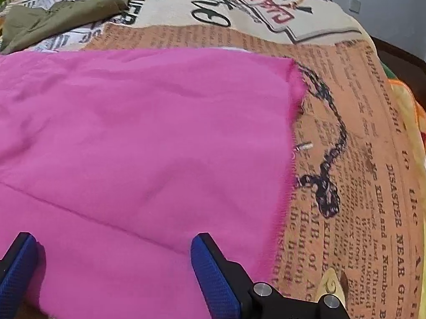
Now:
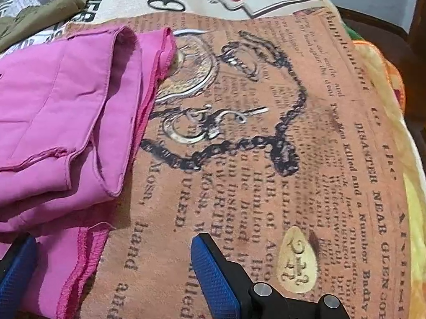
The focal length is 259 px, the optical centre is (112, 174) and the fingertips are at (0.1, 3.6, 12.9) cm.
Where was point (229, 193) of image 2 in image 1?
[279, 233]
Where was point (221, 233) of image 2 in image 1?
[268, 272]
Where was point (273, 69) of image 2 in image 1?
[316, 101]
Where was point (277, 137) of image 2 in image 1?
[322, 176]
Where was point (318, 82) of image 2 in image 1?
[355, 120]
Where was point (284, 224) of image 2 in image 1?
[323, 265]
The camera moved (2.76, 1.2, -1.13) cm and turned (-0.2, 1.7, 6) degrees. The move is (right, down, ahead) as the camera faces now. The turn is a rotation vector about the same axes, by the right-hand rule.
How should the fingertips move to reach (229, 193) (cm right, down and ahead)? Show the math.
Match in image 1: (279, 233)
Lens distortion: too large to triangulate
Estimated depth ≈ 13.6 cm
Right of the camera ≈ 6.6 cm
Down from the camera ≈ 1.1 cm
From the fingertips = (right, down, depth) − fingertips = (6.6, 1.1, 13.6) − (0.1, 3.6, 12.9) = (6.5, -2.5, 0.7) cm
Between the fingers? no
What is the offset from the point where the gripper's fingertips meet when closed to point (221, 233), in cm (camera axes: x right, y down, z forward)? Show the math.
Match in image 1: (268, 272)
Lens distortion: too large to triangulate
Estimated depth ≈ 12.4 cm
Right of the camera ≈ 5.7 cm
Down from the camera ≈ 3.1 cm
From the fingertips = (right, down, depth) − fingertips = (5.7, 3.1, 12.4) − (0.1, 3.6, 12.9) = (5.6, -0.5, -0.5) cm
Between the fingers? no
